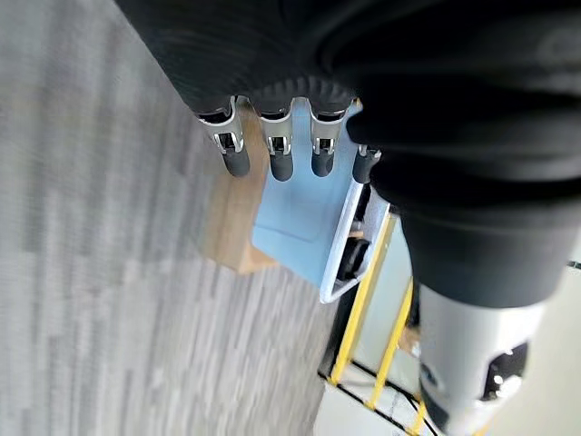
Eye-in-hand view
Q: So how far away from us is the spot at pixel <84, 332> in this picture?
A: Maybe 59.6 centimeters.
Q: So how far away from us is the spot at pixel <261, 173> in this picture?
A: Maybe 70.0 centimeters.
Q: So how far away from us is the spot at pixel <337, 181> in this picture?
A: Maybe 58.7 centimeters.
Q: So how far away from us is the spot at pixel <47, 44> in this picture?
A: Maybe 40.0 centimeters.
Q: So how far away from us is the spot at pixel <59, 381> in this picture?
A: Maybe 57.8 centimeters.
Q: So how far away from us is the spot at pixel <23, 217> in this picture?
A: Maybe 45.2 centimeters.
